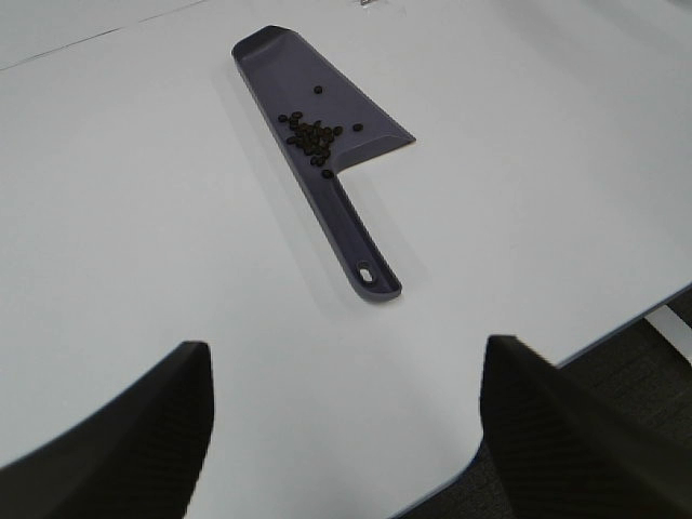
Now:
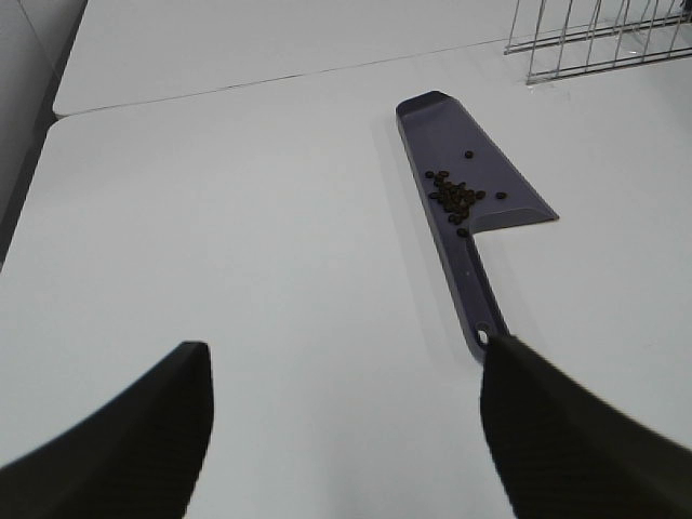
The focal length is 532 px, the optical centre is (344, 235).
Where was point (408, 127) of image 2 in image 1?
[249, 70]
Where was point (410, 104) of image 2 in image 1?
[246, 44]
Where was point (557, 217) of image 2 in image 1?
[414, 139]
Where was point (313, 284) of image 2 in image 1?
[182, 262]
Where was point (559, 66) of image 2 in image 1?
out of view
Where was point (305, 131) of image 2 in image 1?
[137, 93]
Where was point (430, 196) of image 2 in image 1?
[288, 141]
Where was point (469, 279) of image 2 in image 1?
[342, 220]
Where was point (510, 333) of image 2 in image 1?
[390, 266]
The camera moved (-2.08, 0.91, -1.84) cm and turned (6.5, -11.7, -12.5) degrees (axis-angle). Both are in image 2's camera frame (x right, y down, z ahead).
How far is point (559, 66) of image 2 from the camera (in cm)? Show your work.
Match in image 1: out of view, so can't triangulate
Estimated depth ≈ 63.7 cm
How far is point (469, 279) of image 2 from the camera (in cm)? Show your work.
Match in image 1: (342, 220)
Lens distortion: small
Corrected for the turn = (342, 220) rotated by (-6.5, 11.7, 12.5) degrees = (448, 292)
Parallax in x = 448 - 469 = -21 px
Pixels from centre = 448 - 344 = 104 px
Depth = (focal length × move right - pixels from centre × move ahead) / parallax = (532 × (-2.08) - 104 × (-1.84)) / (-21) = (-1106.56 - (-191.36)) / (-21) = -915.2 / (-21) = 43.6 cm
